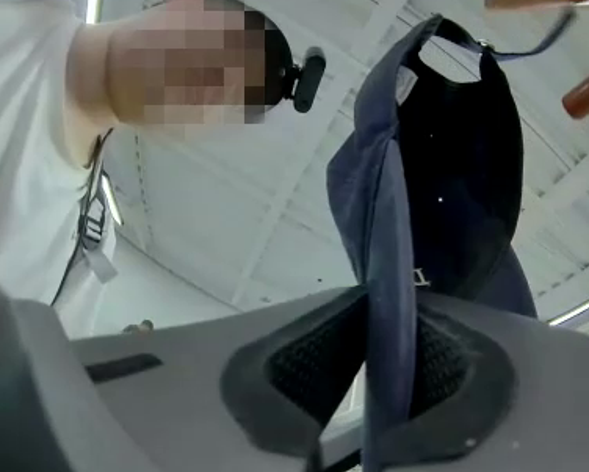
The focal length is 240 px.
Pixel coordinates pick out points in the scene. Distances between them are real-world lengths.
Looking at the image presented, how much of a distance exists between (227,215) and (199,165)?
72.9 cm

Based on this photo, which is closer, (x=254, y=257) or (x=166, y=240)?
(x=254, y=257)

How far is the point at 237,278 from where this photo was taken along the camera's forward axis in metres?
4.390

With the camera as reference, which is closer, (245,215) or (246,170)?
(246,170)

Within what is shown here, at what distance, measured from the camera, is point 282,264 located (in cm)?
350.1

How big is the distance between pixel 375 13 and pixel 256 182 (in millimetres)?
1899

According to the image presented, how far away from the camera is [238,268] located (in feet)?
13.406

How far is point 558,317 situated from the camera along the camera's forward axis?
2188 mm

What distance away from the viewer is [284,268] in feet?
11.782

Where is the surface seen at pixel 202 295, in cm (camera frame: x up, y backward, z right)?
(-128.5, -531.9, -195.2)

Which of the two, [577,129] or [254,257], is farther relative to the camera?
[254,257]

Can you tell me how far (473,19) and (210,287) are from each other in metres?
5.733

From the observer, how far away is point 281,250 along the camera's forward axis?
3245mm

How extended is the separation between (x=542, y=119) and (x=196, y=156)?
10.692ft

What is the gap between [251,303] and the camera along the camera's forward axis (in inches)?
203.82

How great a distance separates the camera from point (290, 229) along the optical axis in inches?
113.04

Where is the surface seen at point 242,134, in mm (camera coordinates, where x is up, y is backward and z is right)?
(893, -2090, -514)

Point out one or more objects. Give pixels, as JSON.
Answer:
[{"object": "cap", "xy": [458, 168]}]
